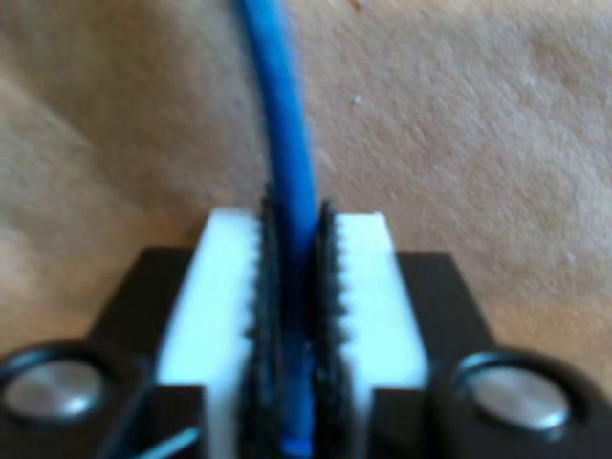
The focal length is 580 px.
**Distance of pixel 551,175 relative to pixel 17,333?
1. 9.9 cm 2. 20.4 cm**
1.

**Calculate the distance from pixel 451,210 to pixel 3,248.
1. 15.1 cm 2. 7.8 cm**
2.

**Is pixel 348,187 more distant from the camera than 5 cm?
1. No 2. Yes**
2.

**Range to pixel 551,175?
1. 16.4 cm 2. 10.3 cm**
2.

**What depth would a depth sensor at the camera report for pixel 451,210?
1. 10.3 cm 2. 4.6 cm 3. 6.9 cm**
1.

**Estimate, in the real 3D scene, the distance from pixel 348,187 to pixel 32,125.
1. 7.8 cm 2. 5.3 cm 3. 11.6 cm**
2.

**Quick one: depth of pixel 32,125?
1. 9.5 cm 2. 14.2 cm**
1.

